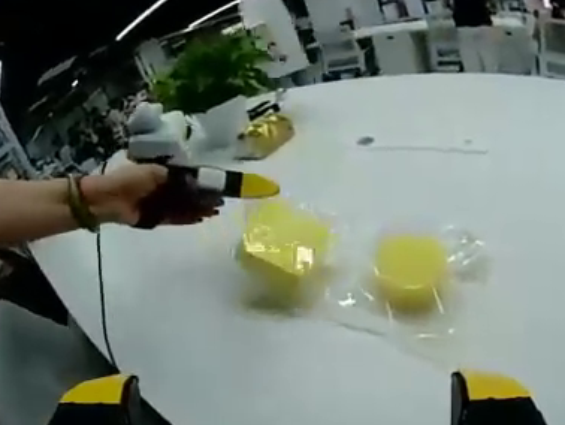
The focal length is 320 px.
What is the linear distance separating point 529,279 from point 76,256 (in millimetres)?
944

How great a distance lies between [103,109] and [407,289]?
19.928 ft

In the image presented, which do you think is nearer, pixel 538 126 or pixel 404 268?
pixel 404 268

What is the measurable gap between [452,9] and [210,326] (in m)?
3.010

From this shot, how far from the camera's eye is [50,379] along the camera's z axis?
0.274 metres

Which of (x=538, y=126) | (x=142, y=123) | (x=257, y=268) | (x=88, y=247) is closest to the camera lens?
(x=142, y=123)

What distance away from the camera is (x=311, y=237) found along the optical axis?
38.5 cm

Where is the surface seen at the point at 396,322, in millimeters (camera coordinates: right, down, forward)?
(114, 108, 287)

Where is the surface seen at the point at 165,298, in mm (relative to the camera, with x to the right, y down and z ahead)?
(-181, 128, 447)

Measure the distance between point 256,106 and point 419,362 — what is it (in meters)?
1.090

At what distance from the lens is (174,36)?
482.9cm

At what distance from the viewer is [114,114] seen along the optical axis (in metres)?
4.950

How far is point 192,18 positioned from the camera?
4.707 meters

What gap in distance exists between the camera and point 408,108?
74.3cm

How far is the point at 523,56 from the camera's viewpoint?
2007 mm

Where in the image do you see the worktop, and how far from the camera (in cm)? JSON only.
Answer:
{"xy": [561, 186], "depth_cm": 33.8}

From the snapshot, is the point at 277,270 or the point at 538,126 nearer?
the point at 277,270

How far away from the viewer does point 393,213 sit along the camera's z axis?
427mm
